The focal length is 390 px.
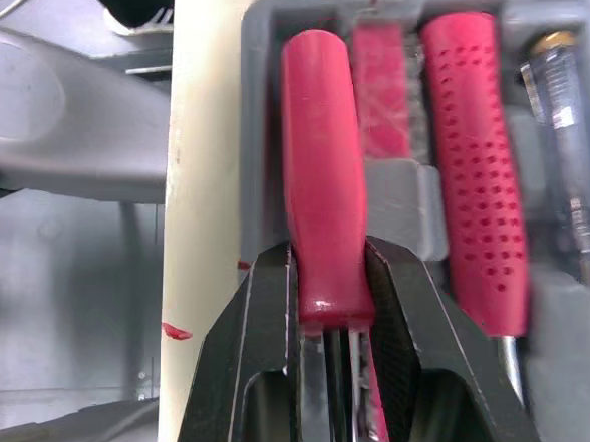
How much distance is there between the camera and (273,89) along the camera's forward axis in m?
0.118

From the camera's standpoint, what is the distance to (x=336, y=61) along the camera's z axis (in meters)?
0.105

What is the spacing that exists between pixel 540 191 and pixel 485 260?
0.030 m

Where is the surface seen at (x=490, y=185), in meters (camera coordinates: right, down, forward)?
(0.055, -0.010, 0.109)

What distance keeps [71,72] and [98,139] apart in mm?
39

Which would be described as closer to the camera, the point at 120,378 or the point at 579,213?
the point at 579,213

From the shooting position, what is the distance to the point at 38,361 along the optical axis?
29.96 inches

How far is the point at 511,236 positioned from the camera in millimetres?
107

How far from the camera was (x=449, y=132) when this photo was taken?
116mm

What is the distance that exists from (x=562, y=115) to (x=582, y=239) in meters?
0.037

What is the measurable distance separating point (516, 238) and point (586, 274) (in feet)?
0.071

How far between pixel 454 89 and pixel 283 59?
51 mm

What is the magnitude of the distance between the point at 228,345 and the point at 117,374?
82.3 cm

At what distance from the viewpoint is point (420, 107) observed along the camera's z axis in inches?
4.71

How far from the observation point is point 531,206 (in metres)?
0.115

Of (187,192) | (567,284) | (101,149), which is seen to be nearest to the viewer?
(567,284)

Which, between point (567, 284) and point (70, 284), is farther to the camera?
point (70, 284)

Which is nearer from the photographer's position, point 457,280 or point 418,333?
point 418,333

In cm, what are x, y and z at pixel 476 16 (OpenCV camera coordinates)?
(5.5, -6.2, 11.8)

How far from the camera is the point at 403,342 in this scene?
0.062m

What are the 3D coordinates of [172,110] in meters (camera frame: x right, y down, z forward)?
(-0.047, -0.042, 0.147)

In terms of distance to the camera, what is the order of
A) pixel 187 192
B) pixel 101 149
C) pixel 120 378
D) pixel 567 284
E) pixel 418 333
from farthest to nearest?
pixel 120 378 > pixel 101 149 > pixel 187 192 > pixel 567 284 > pixel 418 333

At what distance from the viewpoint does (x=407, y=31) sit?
12.3cm
